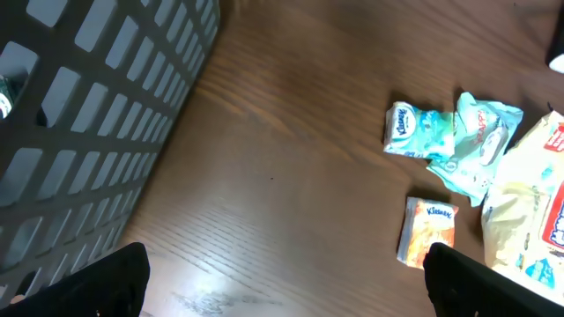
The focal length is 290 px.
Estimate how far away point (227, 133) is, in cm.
33.2
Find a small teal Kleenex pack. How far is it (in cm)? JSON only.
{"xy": [413, 131], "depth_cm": 30.3}
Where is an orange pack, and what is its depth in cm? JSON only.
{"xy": [429, 231], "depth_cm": 30.4}
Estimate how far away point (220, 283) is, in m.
0.33
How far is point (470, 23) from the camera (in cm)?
35.1
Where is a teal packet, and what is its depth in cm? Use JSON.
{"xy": [480, 142], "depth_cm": 30.9}
